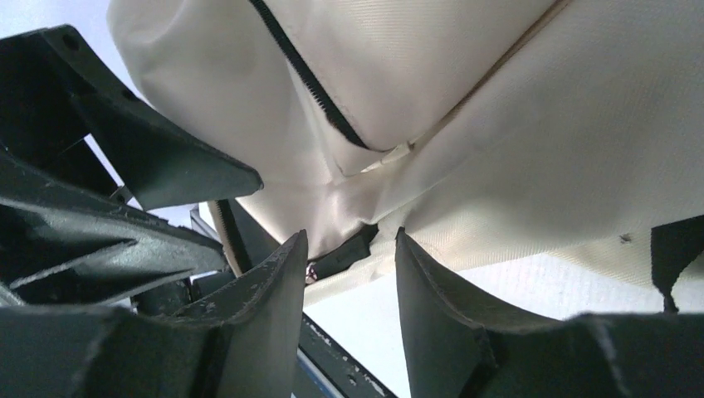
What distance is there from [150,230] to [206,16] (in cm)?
13.6

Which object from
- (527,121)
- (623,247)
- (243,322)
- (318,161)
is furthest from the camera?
(318,161)

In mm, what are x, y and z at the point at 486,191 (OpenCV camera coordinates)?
(47, -3, 128)

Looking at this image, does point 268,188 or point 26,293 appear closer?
point 26,293

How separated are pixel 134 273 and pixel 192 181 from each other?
60 mm

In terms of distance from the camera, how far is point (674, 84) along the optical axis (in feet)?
0.29

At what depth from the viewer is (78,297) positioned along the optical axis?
0.15m

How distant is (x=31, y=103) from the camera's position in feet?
0.53

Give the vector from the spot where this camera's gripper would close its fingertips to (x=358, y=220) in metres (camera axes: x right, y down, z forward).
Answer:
(0.003, -0.007, 0.016)

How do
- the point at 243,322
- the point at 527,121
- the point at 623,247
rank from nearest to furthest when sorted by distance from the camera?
the point at 243,322
the point at 527,121
the point at 623,247

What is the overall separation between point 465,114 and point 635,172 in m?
0.05

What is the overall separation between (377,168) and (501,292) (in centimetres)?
9.8

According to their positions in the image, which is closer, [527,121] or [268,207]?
[527,121]

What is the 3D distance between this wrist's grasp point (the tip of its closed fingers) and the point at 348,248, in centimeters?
2.2

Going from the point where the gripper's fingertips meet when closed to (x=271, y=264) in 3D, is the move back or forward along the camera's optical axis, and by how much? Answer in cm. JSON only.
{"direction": "back", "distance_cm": 4.2}

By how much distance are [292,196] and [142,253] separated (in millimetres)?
87

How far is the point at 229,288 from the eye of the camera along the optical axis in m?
0.09

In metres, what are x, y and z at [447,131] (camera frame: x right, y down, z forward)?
(0.032, -0.024, 0.126)

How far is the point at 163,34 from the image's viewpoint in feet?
0.67

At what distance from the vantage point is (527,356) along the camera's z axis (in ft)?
0.14

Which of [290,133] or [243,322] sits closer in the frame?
[243,322]

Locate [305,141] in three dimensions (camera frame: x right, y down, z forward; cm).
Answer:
(-2.9, -3.4, 21.0)

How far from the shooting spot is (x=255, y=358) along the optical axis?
68mm

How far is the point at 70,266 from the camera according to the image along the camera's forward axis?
0.14 m

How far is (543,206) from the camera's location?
0.12m

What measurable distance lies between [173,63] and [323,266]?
147 mm

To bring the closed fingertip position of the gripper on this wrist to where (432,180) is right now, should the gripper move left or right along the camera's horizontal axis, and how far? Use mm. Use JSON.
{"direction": "right", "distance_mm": 31}
